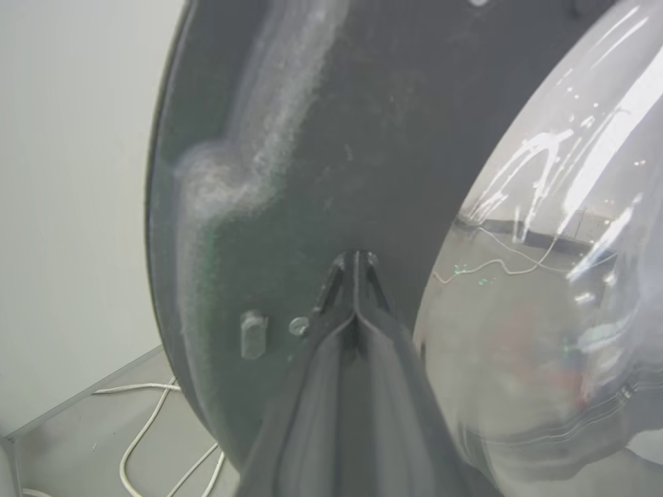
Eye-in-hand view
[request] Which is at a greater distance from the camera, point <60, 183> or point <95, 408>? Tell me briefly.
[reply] That's point <95, 408>.
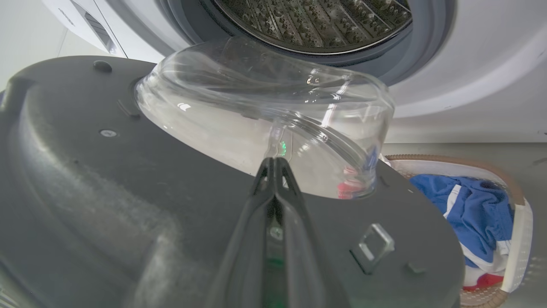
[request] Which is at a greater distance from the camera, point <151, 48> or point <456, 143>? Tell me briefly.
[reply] That's point <456, 143>.
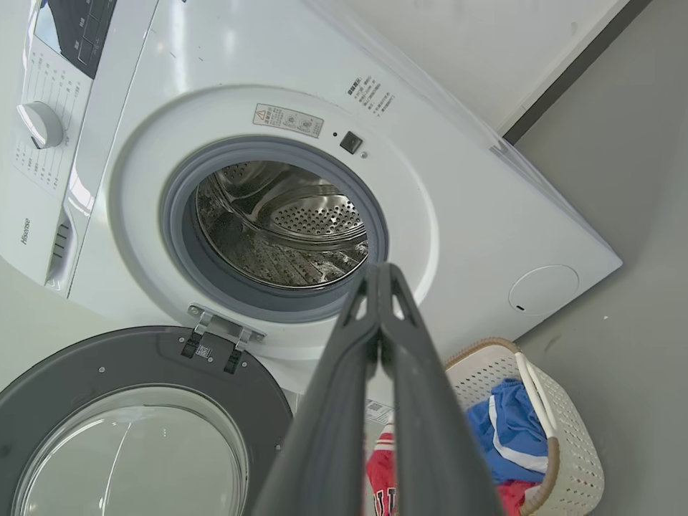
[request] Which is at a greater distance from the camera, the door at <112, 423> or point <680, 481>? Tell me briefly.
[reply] That's the door at <112, 423>.
